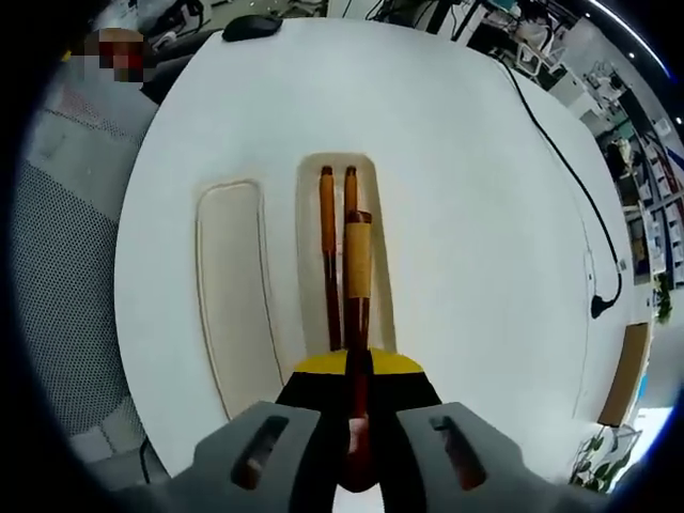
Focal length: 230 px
I'd like the distance from the camera to the white table at (x=470, y=192). A rough figure will do.
180mm
Work out which of the wooden utensil at (x=357, y=267) and the surface at (x=456, y=327) is closer to the camera.
the wooden utensil at (x=357, y=267)
Which has more distance from the camera: the lid at (x=230, y=289) or the case at (x=309, y=182)?
the case
